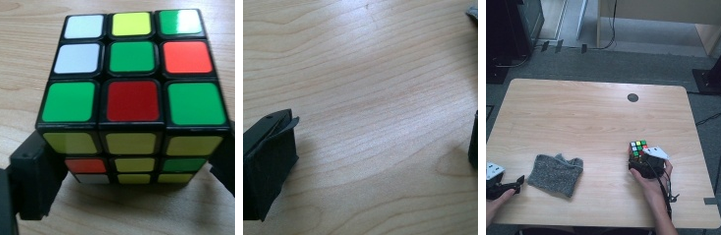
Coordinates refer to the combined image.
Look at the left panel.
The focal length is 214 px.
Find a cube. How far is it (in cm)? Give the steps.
Pixel: (133, 88)
Opposite edges: (42, 102), (221, 94)
Apparent size = sqrt((221 - 42)^2 + (102 - 94)^2) = 179 px
Actual size ≈ 4.9 cm
Depth = focal length * actual size / apparent size = 214 * 4.9 / 179 = 5.9 cm
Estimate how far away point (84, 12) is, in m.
0.19
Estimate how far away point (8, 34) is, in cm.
17.8
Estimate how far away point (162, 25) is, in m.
0.07
